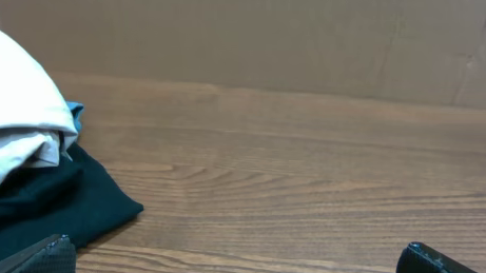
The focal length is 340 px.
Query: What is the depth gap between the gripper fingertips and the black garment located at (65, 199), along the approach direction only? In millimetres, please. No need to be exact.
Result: 166 mm.
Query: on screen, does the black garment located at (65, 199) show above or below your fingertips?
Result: Above.
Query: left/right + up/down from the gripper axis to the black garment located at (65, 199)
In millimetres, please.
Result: Left by 149 mm; down by 107 mm.
